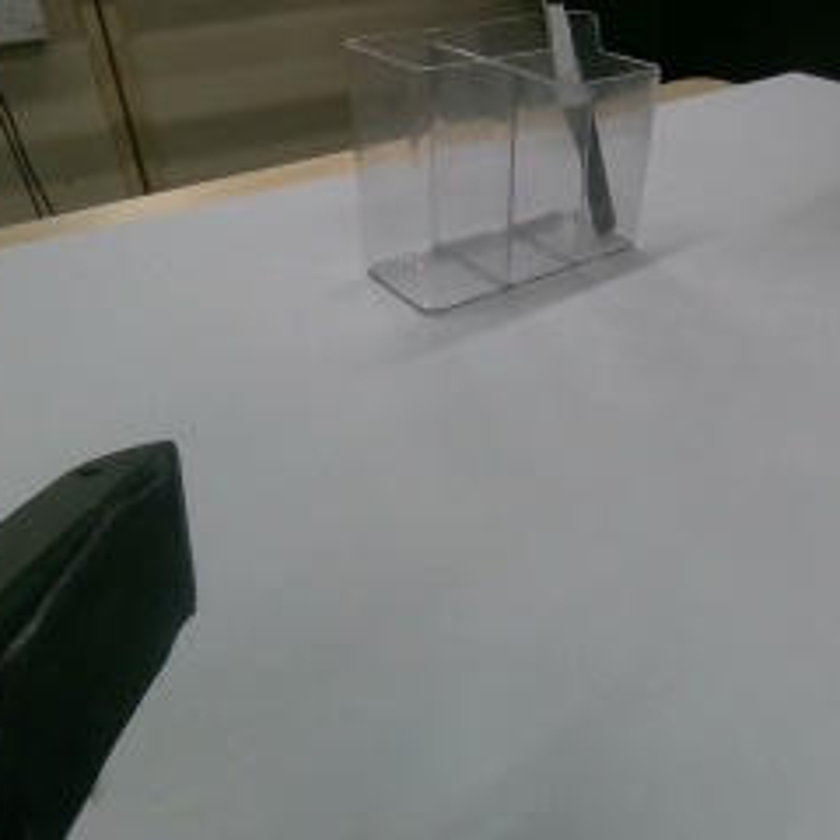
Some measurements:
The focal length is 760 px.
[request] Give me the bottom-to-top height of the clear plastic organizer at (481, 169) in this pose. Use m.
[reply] 0.099
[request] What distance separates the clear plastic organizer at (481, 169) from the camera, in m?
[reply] 0.301
